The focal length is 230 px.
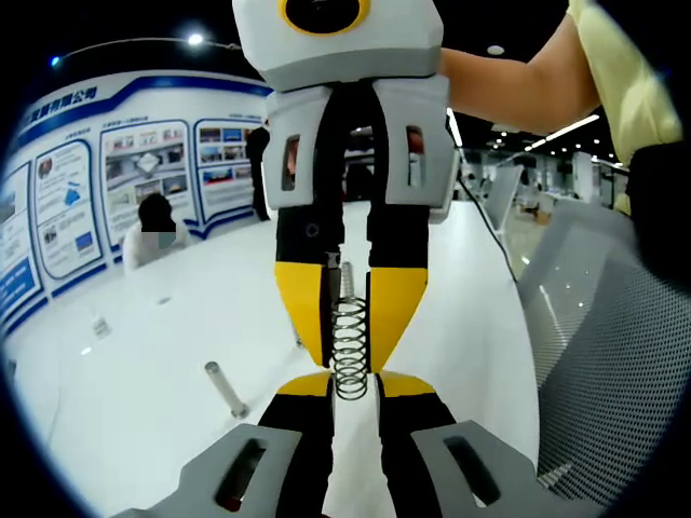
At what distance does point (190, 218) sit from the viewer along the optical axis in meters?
1.782

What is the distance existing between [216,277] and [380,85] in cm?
51.1

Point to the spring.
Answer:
(348, 345)

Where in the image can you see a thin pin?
(346, 278)

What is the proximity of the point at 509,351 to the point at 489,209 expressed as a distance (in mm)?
1289

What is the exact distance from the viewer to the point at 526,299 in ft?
0.934

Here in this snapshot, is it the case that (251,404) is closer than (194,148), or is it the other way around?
(251,404)

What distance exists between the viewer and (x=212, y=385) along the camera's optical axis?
0.578ft

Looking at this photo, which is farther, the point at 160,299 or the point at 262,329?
the point at 160,299

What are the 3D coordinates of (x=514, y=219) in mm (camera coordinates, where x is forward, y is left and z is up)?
(3605, -3242, 895)

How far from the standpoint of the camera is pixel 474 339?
0.214 metres

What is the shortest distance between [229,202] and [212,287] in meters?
2.126

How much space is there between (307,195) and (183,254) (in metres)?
0.942

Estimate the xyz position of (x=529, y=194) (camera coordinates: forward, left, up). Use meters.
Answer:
(3.572, -3.796, 1.485)

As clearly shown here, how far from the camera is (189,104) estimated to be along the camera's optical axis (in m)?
1.411

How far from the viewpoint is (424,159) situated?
75 millimetres

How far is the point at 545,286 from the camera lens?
0.256 meters

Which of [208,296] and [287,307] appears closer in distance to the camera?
[287,307]

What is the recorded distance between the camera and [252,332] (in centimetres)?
26.4
